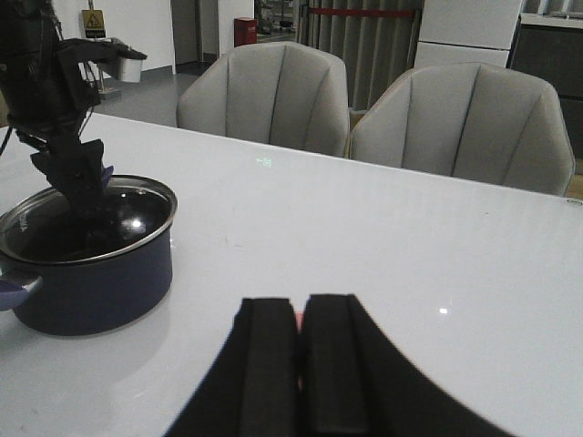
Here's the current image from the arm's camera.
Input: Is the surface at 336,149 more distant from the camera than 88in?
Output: no
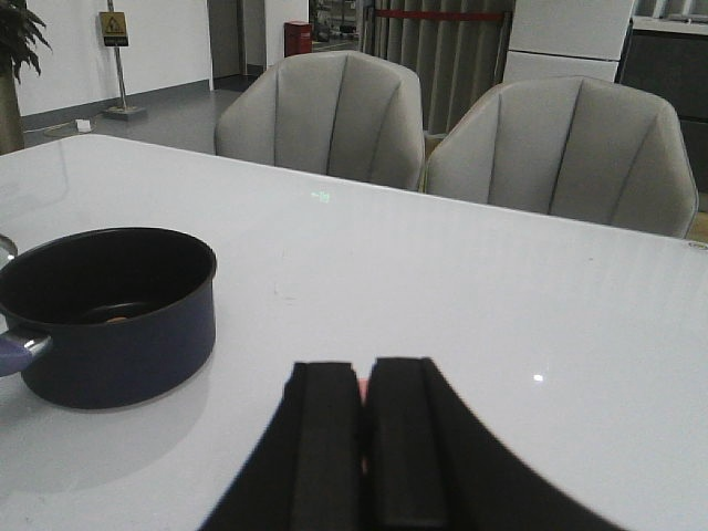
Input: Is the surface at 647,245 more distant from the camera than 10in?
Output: yes
